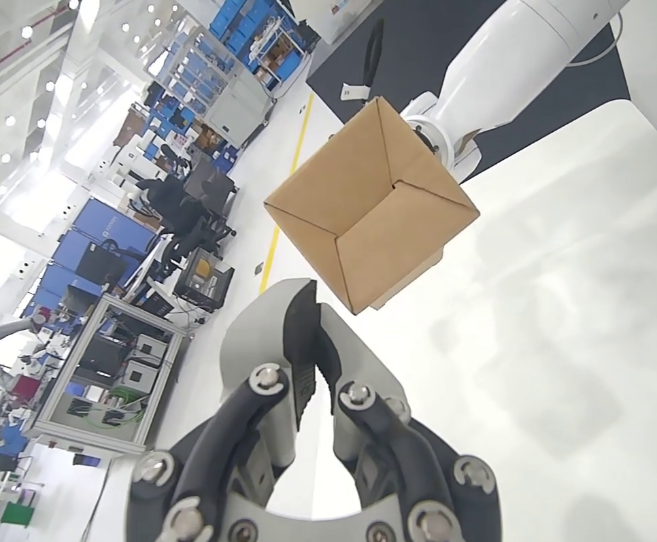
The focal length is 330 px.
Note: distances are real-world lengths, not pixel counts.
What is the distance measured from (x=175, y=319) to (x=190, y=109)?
444.7 centimetres

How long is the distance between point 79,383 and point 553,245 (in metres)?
3.71

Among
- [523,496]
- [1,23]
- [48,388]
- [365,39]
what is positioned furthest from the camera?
[1,23]

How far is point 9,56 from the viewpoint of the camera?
5.86m

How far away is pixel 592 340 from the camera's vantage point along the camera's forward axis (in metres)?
0.36

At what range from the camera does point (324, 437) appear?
55.2cm

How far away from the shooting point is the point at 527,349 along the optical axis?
407 mm

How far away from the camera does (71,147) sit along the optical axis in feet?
21.81

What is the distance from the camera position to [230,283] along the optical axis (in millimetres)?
3180

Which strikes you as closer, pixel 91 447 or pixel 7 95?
pixel 91 447

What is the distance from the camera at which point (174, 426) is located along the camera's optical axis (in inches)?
96.22

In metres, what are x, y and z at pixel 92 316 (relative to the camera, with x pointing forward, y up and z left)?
(2.629, -0.379, 2.031)

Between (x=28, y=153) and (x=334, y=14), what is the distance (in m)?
8.48

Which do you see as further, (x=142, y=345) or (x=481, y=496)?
(x=142, y=345)

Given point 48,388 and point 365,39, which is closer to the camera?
point 365,39

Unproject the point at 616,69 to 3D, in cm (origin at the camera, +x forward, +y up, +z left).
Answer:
(94.0, 57.5, -81.5)

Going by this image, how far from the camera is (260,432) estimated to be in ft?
0.26

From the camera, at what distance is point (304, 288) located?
118 mm

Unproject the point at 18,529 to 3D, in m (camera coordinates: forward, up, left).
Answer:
(4.494, -4.443, 5.411)

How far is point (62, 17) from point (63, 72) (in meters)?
1.14

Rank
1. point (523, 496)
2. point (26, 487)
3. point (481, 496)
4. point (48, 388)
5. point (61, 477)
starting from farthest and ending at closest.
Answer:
1. point (26, 487)
2. point (61, 477)
3. point (48, 388)
4. point (523, 496)
5. point (481, 496)

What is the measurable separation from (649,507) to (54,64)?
9508 mm

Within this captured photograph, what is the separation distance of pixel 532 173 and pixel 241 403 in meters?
0.61
